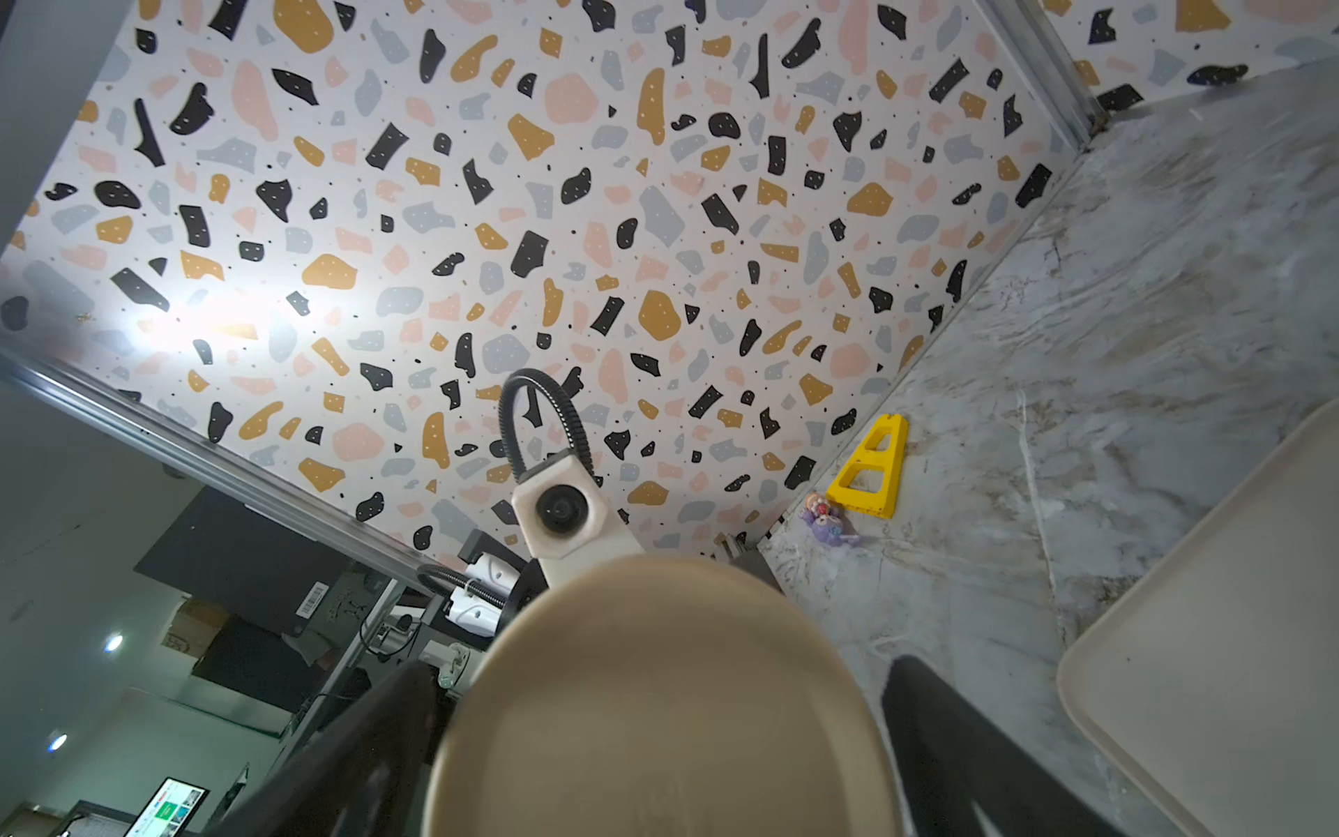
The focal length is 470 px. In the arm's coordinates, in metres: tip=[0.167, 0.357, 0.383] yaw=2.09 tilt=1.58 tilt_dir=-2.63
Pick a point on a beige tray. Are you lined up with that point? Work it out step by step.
Beige tray: pixel (1197, 684)
Spot straight below the gripper: (662, 682)
Error right in the image ≈ 0.079 m
Error up in the image ≈ 0.126 m
Image right, in the arm's axes = (cos(yaw), sin(yaw)) = (cos(2.09), sin(2.09)) = (-0.496, 0.868)
Image up, in the arm's axes = (-sin(yaw), cos(yaw)) = (-0.868, -0.496)
Move = error right * image right + error up * image up = 0.079 * (-0.496, 0.868) + 0.126 * (-0.868, -0.496) = (-0.149, 0.006) m
Goal = tip + move = (0.167, 0.357) + (-0.149, 0.006) = (0.018, 0.363) m
Distance to move = sqrt((-0.149)^2 + 0.006^2) = 0.149 m
Lined up (within 0.02 m)? 0.149 >= 0.02, so no
